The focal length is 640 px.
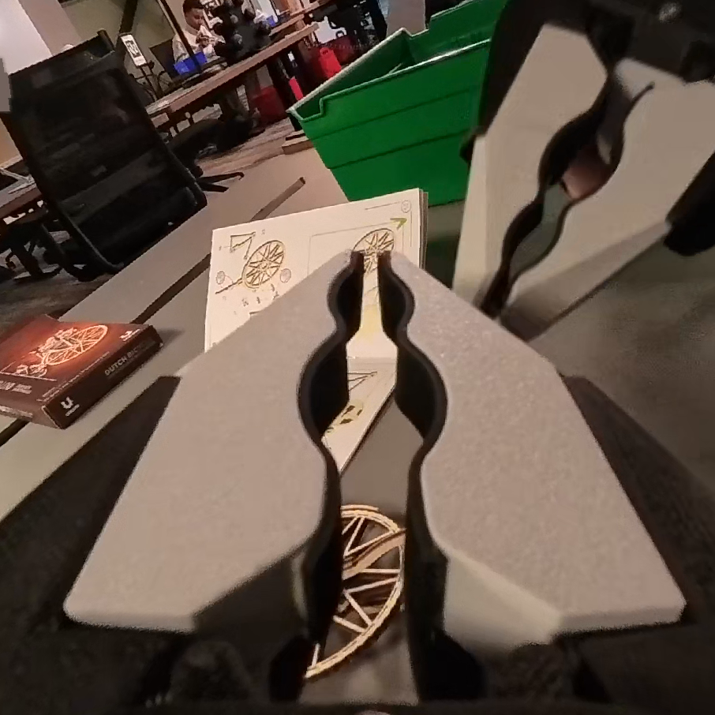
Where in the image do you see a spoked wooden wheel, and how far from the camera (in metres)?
(364, 590), 0.204 metres

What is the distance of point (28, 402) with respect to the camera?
0.438 meters

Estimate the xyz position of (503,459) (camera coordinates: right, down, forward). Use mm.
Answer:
(19, 13, 82)

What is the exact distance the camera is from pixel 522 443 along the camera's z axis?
3.33 inches

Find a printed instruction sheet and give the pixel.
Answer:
(295,270)

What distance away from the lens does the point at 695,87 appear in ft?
0.557

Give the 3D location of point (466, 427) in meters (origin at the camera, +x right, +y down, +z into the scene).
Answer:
(0.015, 0.009, 0.088)

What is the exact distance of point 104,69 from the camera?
2037 mm

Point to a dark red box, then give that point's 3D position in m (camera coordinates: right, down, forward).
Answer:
[49, 372], at (-0.220, 0.009, 0.468)

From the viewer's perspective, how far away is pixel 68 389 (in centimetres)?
42.8

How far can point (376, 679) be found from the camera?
0.623 feet

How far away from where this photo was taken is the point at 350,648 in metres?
0.189

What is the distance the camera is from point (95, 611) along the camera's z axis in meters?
0.067
